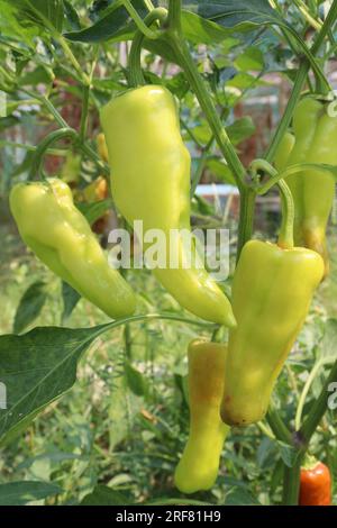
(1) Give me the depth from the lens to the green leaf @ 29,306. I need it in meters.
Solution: About 0.817 m.
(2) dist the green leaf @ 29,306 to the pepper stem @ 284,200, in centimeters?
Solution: I'd say 34.6 cm.
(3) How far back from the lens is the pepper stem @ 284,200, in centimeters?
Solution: Maybe 51.7 cm.
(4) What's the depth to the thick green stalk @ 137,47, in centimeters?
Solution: Around 49.9 cm.
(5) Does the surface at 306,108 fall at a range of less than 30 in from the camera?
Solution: Yes.
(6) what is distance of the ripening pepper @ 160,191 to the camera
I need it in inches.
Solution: 19.5 in or so.
